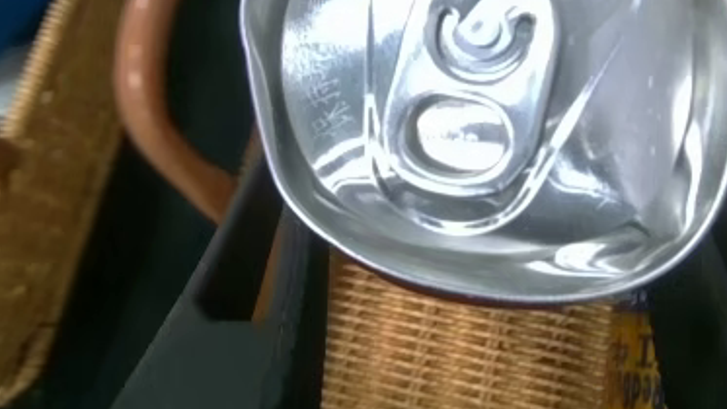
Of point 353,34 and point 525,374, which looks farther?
point 525,374

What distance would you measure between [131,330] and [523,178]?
0.249 meters

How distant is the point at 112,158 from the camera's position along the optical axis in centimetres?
31.3

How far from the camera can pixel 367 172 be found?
94mm

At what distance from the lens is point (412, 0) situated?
0.094m

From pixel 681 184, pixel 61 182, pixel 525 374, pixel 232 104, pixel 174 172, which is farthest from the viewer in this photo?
pixel 232 104

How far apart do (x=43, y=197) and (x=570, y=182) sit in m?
0.246

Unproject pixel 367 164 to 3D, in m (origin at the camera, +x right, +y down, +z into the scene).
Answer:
(0.001, -0.006, 0.094)

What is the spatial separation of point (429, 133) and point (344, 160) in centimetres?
1.4

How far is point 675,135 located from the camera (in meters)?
0.087

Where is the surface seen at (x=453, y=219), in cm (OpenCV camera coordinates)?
(1.3, 0.2, 9.1)

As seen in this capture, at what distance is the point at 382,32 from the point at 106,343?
0.249 m

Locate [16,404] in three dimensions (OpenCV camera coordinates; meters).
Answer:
(-0.149, 0.086, 0.299)

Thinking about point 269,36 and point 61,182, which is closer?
point 269,36

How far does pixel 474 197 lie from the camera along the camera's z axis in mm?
90

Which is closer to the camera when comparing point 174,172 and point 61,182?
point 174,172

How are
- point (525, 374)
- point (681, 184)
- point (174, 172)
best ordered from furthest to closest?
point (525, 374) → point (174, 172) → point (681, 184)

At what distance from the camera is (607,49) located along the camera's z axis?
0.088 metres

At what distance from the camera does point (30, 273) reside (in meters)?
0.280

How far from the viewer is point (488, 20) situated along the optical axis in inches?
3.59

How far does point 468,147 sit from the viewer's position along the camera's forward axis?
0.091 metres

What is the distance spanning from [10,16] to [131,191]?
0.091 m

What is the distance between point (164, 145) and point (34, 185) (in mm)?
104
